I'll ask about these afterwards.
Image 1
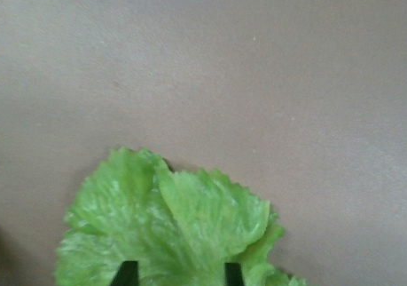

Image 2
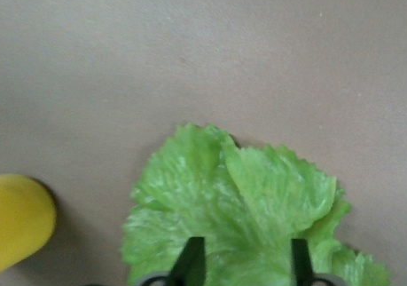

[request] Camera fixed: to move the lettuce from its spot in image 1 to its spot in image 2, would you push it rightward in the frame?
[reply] Yes.
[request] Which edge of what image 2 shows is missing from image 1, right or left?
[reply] Left.
